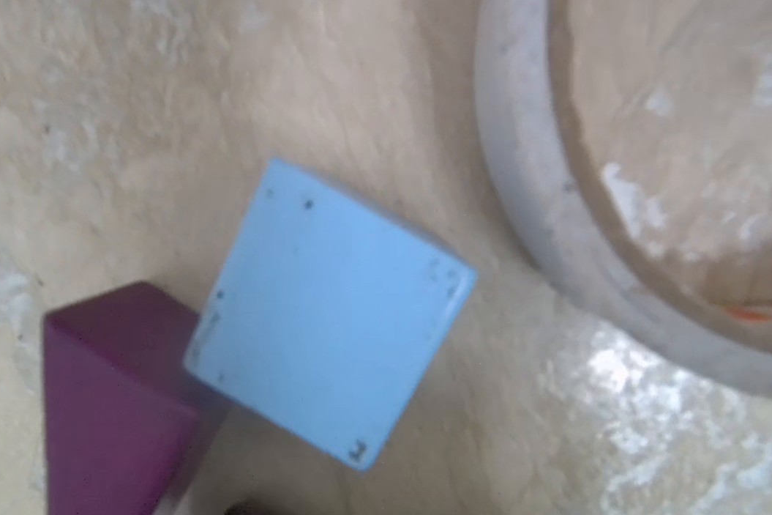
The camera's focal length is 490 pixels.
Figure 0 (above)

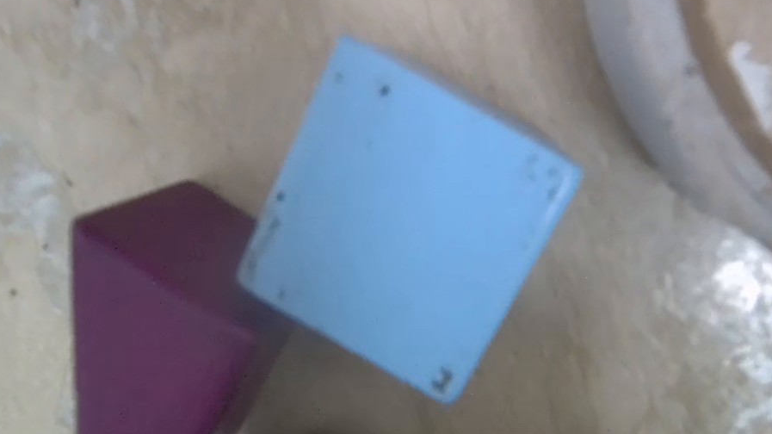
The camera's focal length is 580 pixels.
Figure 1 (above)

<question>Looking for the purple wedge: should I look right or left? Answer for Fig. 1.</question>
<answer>left</answer>
